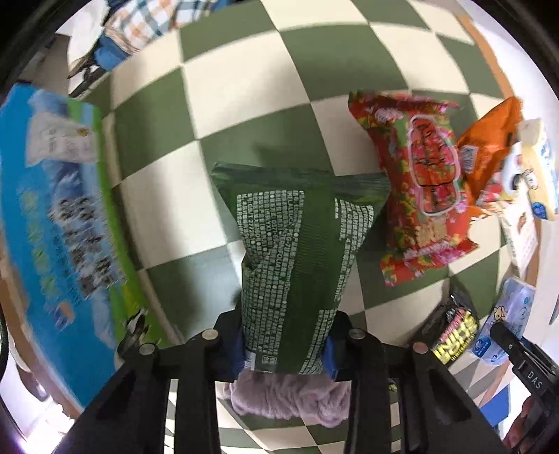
Q1. Who's farther from the camera here, the spot at (437, 314) or the dark green printed snack packet?
A1. spot at (437, 314)

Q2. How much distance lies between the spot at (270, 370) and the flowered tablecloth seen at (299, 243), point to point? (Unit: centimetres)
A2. Not in this picture

Q3. Find the green-and-cream checkered tablecloth. Give the pixel, then the depth in centimetres.
A3. (241, 87), 12.1 centimeters

Q4. Could you work out the distance between the spot at (107, 215) and the spot at (270, 137)? (Unit: centimetres)
A4. 13.8

